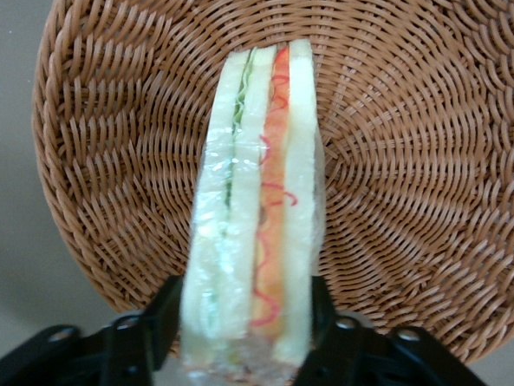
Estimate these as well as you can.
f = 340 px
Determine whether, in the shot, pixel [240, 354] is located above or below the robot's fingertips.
below
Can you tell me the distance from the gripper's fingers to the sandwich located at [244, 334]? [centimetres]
about 5 centimeters
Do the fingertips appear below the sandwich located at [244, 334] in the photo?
no
